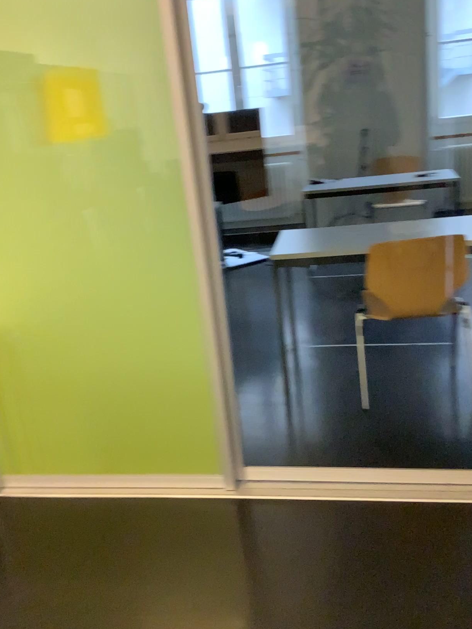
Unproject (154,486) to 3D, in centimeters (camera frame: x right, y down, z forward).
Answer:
(-32, 68, 245)

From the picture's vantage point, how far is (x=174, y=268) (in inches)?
85.7

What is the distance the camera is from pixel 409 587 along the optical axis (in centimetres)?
184

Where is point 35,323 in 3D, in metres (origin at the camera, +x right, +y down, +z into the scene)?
(-0.76, 0.04, 2.34)

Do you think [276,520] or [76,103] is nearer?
[76,103]

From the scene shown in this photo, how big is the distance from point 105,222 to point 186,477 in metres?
1.04

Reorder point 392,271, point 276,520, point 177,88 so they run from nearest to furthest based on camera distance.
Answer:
point 177,88, point 276,520, point 392,271

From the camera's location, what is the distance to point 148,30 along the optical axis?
6.26 feet

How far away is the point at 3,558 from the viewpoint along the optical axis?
7.19 ft

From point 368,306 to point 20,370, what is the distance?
154cm

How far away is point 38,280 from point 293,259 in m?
1.31

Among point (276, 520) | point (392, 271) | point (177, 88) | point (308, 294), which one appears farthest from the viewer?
point (308, 294)

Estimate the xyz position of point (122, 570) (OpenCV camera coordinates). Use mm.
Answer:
(-379, 854, 2065)

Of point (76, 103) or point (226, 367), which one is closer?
point (76, 103)

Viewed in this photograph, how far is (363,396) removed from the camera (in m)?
3.06

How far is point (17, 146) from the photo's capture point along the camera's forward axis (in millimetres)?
2121

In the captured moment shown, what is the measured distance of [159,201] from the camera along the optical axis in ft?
6.93

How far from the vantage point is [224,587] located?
193 centimetres

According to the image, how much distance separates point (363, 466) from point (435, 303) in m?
0.84

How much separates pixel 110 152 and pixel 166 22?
0.45 metres

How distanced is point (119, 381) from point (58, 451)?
0.44 metres

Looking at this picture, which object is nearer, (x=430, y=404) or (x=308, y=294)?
(x=430, y=404)

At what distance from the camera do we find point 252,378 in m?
3.40
